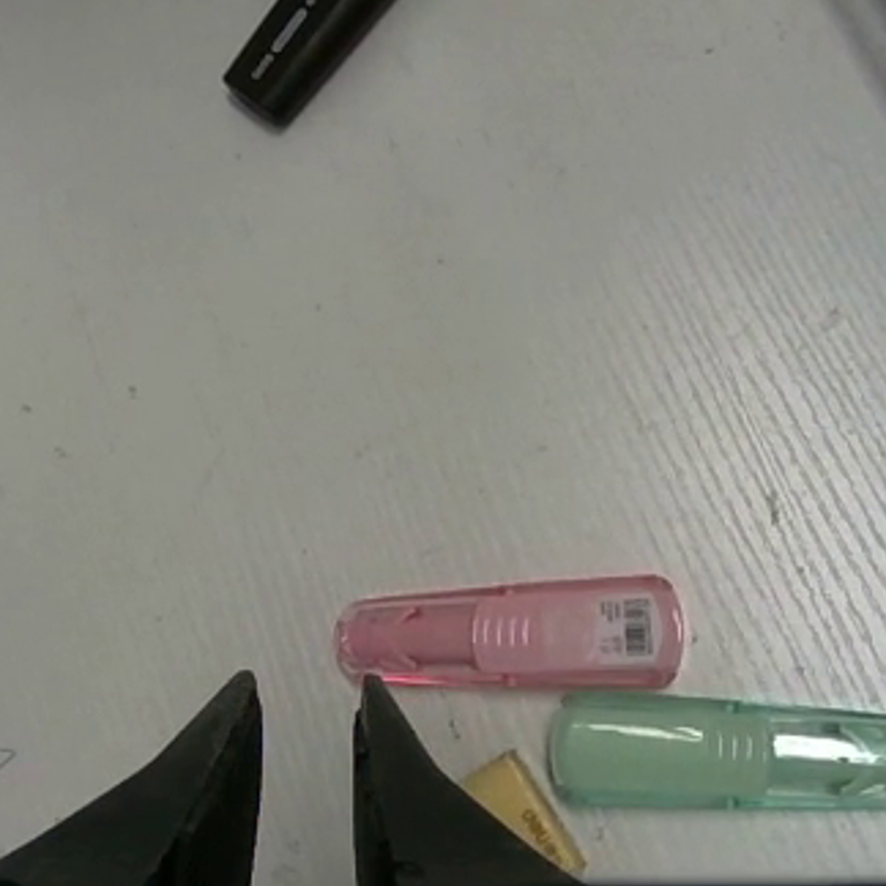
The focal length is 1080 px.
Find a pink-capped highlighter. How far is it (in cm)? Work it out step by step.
Location: (559, 633)
Edges: (337, 631), (682, 631)
Size in the image = 682 - 337 = 345 px
True size ≈ 8.5 cm
Depth = focal length * true size / size in the image = 1080 * 8.5 / 345 = 26.6 cm
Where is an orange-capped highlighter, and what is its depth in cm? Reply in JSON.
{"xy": [299, 58], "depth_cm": 29.8}
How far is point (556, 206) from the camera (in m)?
0.28
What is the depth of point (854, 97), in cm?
26.5
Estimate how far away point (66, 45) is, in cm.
33.4
